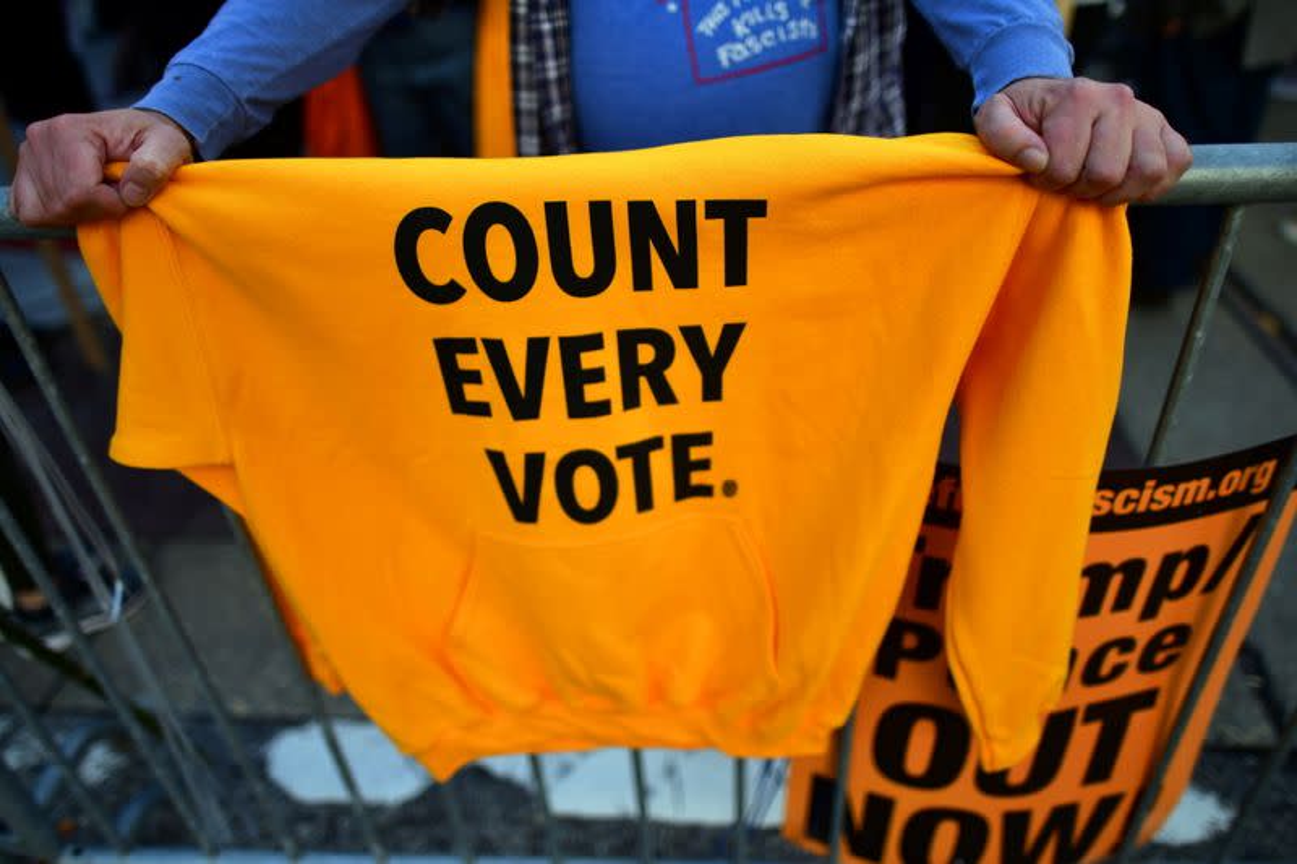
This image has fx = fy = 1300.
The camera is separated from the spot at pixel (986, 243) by 832 millimeters.
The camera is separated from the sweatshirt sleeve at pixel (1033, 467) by 883 millimeters.
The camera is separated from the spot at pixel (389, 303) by 882 millimeters.
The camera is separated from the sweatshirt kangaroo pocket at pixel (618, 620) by 1014 millimeters.
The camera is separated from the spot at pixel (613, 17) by 1028 millimeters.
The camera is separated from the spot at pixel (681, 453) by 952 millimeters.
